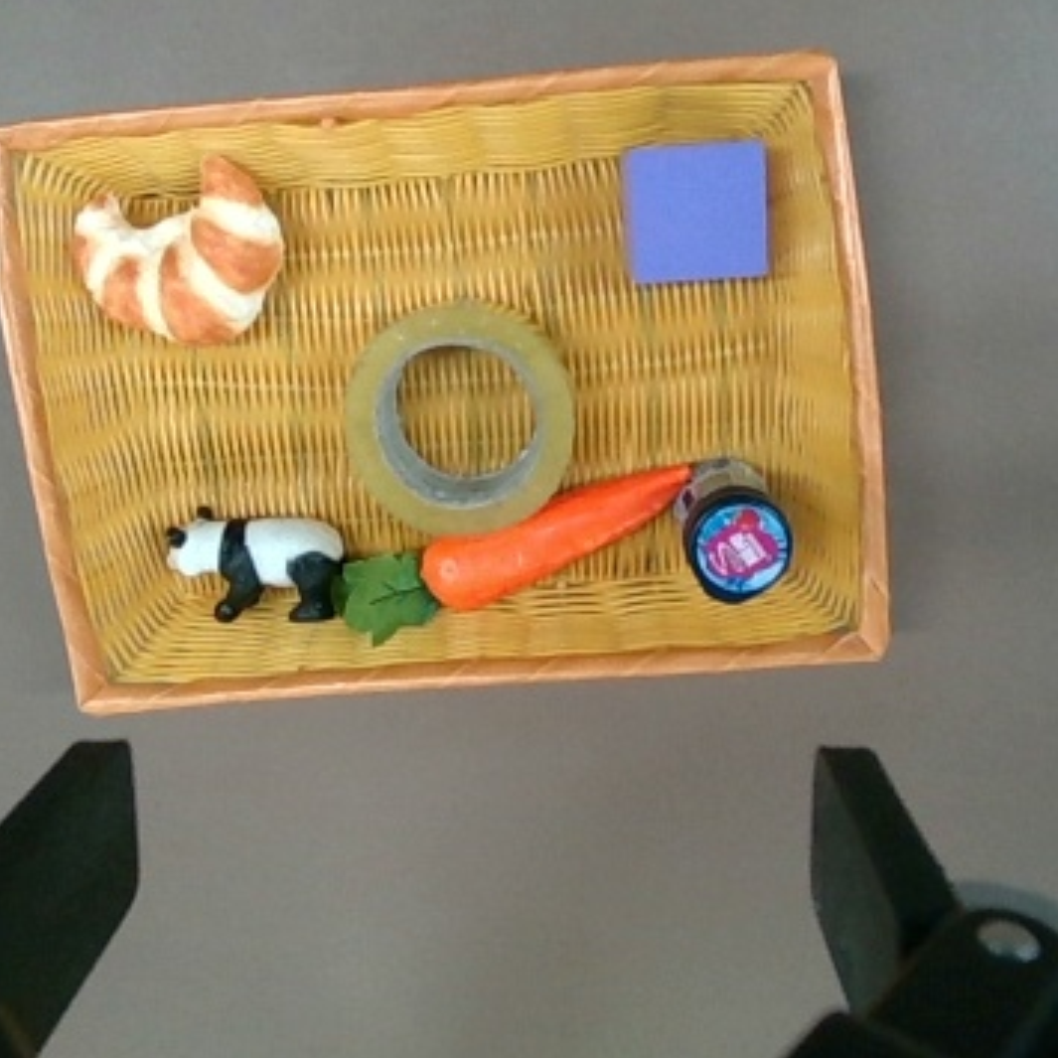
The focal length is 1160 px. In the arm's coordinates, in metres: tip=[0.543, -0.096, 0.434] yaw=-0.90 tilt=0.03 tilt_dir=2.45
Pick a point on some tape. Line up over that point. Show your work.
Tape: at (427, 499)
Going straight down, the gripper lands at: (546, 435)
Gap right in the image ≈ -0.058 m
Gap up in the image ≈ -0.032 m
Image right, in the arm's axes = (cos(yaw), sin(yaw)) = (cos(-0.90), sin(-0.90)) = (0.622, -0.783)
Image up, in the arm's axes = (-sin(yaw), cos(yaw)) = (0.783, 0.622)
Move = gap right × image right + gap up × image up = -0.058 × (0.622, -0.783) + (-0.032) × (0.783, 0.622) = (-0.061, 0.026) m
Goal = tip + move = (0.543, -0.096) + (-0.061, 0.026) = (0.482, -0.070) m
Length of the move = √((-0.061)² + 0.026²) = 0.066 m
Lined up before the move (within 0.02 m)? 0.066 ≥ 0.02, so no
